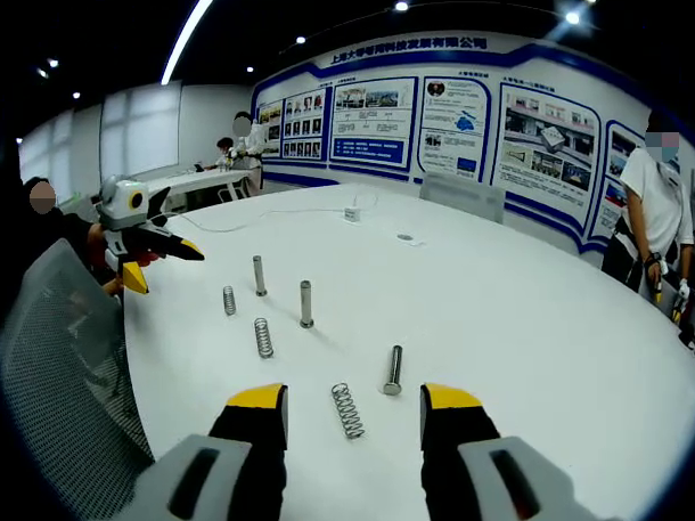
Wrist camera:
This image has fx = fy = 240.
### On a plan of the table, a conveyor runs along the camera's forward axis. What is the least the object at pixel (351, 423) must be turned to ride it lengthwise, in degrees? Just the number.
19

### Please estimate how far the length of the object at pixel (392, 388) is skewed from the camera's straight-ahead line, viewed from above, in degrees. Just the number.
8

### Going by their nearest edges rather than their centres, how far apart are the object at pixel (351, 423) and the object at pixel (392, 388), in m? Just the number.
0.03

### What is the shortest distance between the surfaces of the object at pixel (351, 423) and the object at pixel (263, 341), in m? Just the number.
0.07

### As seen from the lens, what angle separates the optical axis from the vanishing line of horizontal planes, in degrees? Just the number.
26

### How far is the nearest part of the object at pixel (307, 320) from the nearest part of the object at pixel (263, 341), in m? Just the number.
0.04

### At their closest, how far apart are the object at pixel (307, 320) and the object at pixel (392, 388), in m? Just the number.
0.10

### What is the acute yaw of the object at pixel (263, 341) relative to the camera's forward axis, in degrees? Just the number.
25

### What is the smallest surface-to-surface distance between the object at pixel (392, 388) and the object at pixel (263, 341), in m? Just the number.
0.12

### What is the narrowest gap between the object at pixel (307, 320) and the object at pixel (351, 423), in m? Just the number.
0.09

